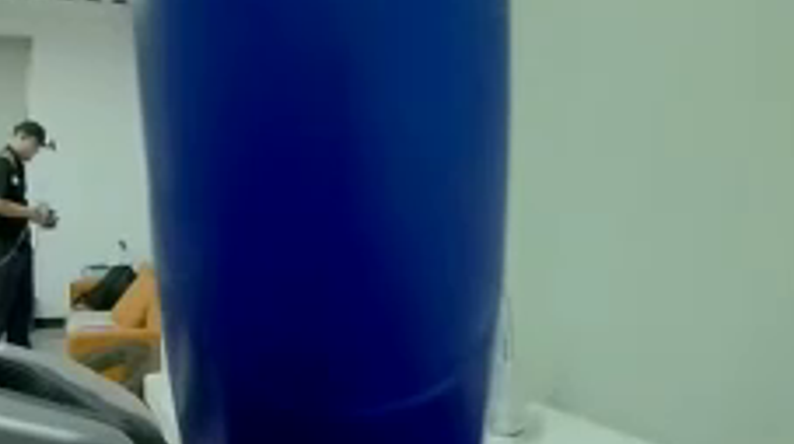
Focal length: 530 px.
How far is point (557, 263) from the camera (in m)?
0.931
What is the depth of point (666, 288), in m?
0.736
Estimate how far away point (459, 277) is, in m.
0.062
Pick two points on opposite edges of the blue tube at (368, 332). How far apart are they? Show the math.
True size ≈ 4.2 cm
Opposite edges: (168, 342), (493, 326)
Apparent size = √((493 − 168)² + (342 − 326)²) = 325 px
